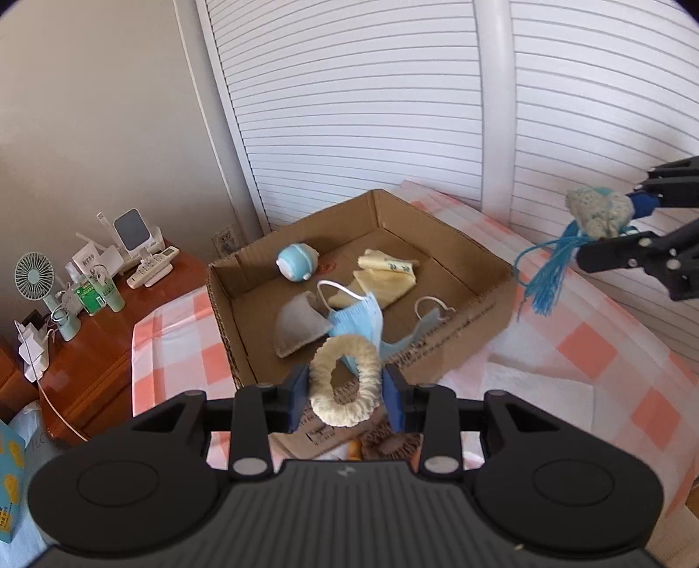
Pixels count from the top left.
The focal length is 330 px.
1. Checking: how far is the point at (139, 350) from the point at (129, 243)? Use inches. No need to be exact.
12 inches
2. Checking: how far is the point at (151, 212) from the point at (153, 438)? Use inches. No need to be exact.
37 inches
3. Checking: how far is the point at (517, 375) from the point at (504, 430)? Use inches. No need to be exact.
9 inches
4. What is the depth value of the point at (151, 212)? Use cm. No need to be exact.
79 centimetres
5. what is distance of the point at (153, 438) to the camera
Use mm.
62 millimetres
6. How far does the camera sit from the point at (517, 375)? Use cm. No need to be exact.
27 centimetres
